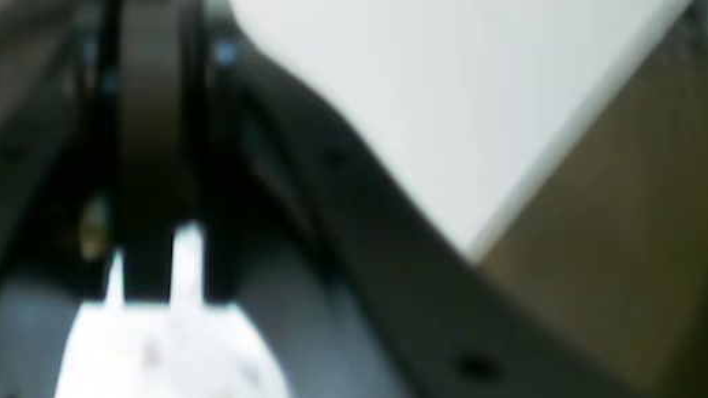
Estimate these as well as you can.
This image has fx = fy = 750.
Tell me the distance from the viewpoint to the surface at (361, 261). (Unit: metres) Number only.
0.072
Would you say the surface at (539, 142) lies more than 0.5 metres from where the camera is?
No
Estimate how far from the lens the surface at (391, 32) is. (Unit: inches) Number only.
9.9
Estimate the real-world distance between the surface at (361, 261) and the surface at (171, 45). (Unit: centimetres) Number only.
4.1
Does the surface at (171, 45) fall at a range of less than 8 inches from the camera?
Yes
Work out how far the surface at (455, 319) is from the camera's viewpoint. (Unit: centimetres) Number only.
6.8
